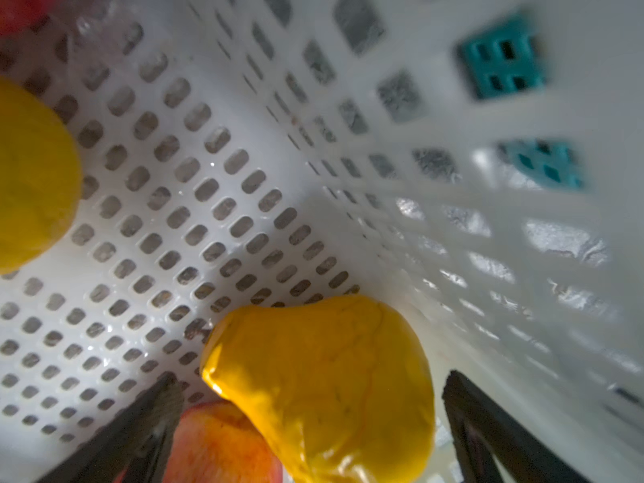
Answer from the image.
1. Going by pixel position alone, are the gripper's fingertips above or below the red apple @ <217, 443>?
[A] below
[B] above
[B]
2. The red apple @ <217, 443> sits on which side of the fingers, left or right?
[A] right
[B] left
[B]
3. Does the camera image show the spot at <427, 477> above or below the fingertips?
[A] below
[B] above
[A]
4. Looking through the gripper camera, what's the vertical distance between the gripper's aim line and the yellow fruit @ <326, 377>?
1.4 centimeters up
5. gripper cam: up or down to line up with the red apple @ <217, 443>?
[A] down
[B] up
[A]
